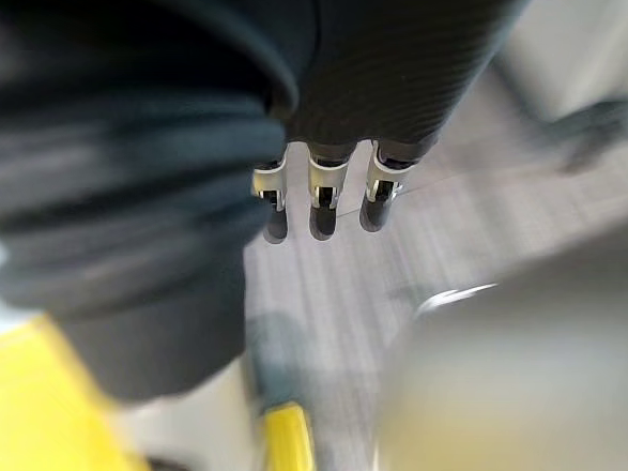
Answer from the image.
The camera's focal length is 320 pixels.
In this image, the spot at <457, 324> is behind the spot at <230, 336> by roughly 136 millimeters.
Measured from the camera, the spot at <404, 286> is 594 millimeters away.
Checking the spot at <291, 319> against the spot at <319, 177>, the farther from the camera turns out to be the spot at <291, 319>.
